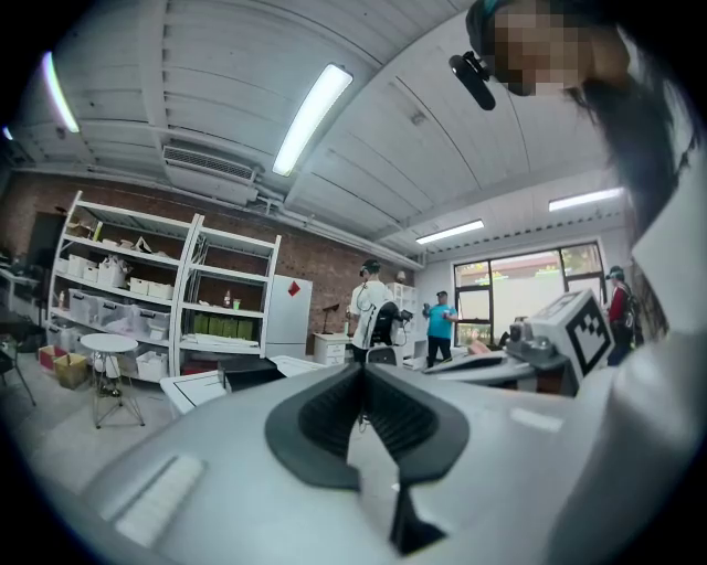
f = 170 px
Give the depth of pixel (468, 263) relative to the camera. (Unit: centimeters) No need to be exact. about 404 centimeters
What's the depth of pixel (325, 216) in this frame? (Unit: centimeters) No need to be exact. about 317 centimeters
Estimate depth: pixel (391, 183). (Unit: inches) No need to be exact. about 87 inches
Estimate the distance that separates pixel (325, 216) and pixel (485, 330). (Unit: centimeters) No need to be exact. about 460 centimeters
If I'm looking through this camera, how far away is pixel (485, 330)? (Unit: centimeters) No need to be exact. about 347 centimeters
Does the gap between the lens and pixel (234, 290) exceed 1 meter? yes
